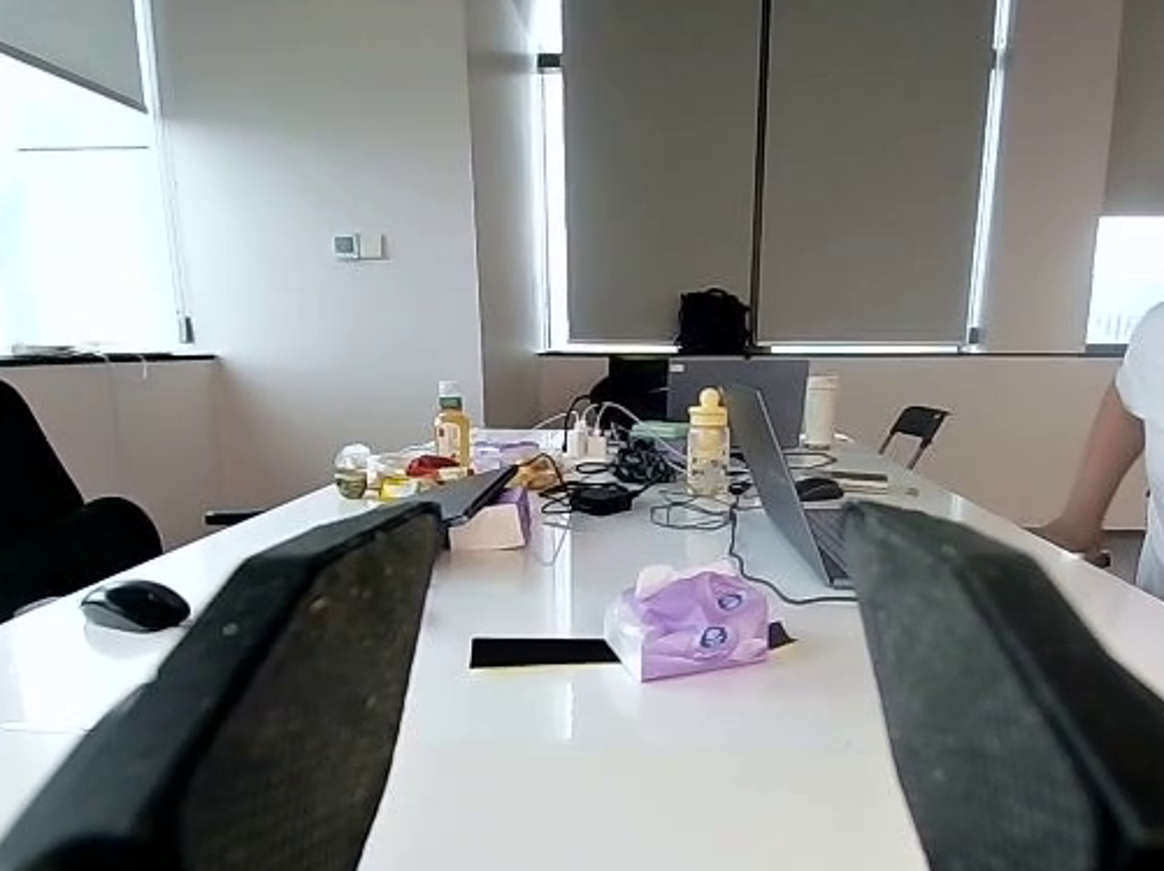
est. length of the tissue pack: 5.7 in
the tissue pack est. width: 3.3 in
